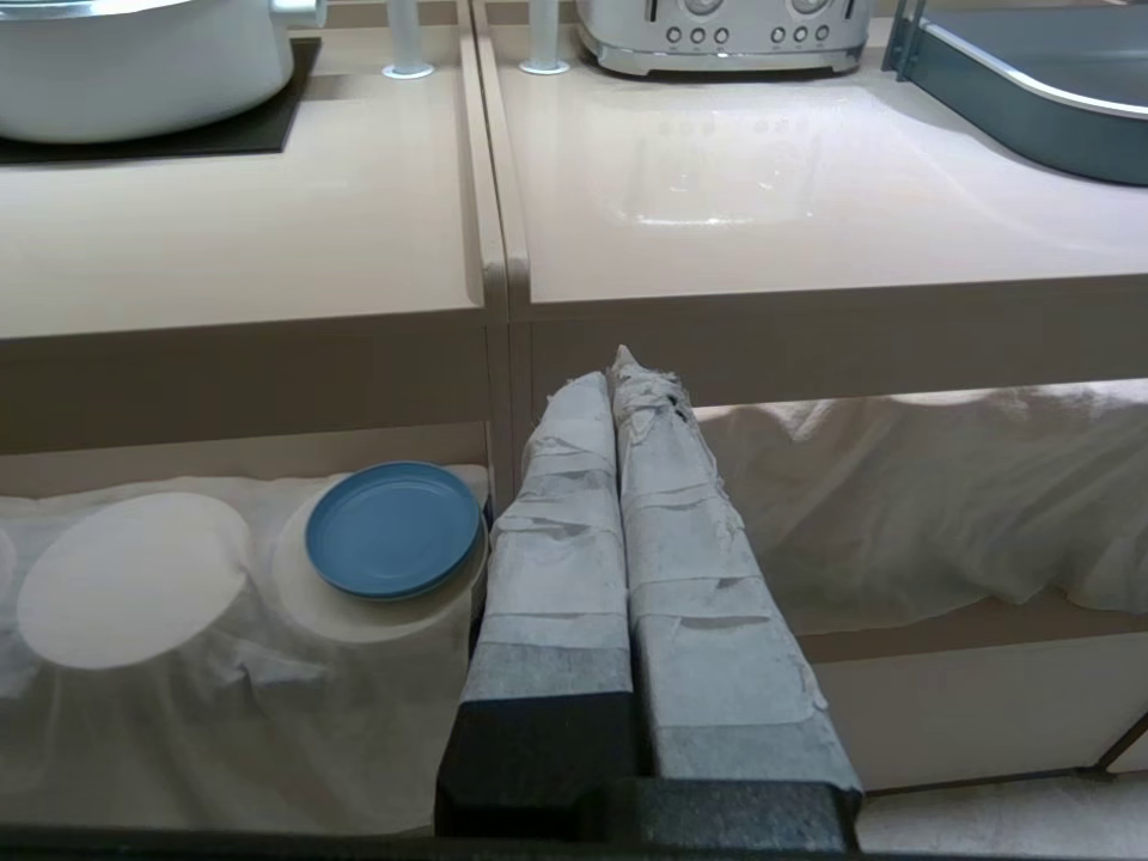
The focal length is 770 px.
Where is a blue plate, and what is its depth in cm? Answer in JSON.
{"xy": [394, 524], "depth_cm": 87.6}
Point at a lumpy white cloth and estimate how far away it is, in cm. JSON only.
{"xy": [924, 504], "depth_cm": 82.6}
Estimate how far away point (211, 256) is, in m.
0.530
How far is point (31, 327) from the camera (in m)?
0.467
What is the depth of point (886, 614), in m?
0.890
